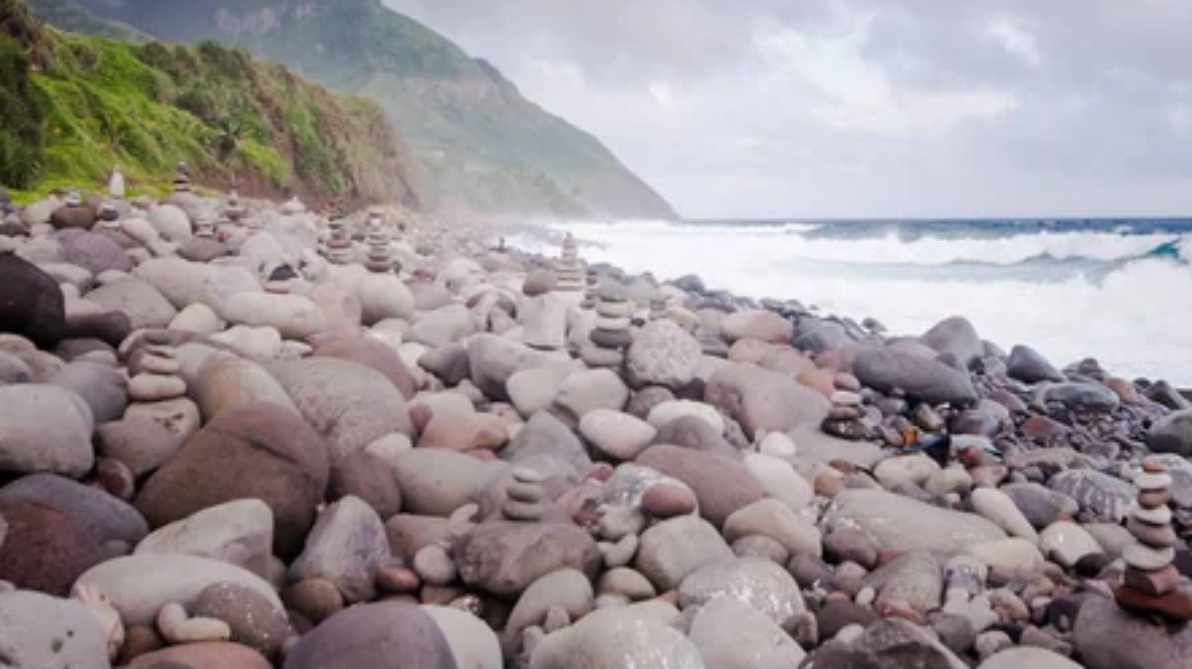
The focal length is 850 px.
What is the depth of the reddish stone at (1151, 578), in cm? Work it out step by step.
Edge pixels: (1121, 582), (1181, 582)
True span ~ 25.7 cm
Apparent span = 1181 - 1121 = 60 px
Depth = focal length * true span / apparent span = 850 * 25.7 / 60 = 364.1 cm
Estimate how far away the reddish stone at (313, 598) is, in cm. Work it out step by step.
Edge pixels: (291, 611), (336, 585)
True span ~ 21.8 cm
Apparent span = sqrt((336 - 291)**2 + (611 - 585)**2) = 52 px
Depth = focal length * true span / apparent span = 850 * 21.8 / 52 = 356.3 cm
